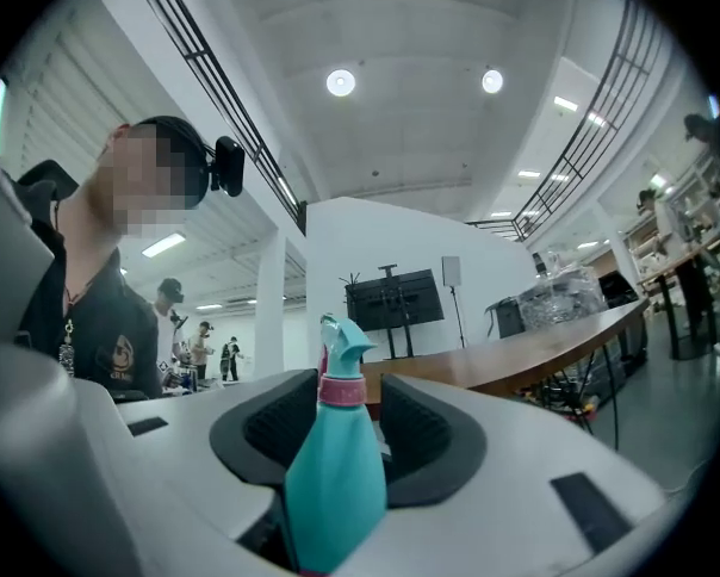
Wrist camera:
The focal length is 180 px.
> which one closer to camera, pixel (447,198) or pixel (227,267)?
pixel (227,267)
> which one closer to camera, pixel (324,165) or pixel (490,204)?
pixel (324,165)
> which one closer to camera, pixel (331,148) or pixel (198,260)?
pixel (198,260)
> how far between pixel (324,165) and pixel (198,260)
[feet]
11.8
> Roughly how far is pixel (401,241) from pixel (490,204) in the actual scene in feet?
14.5
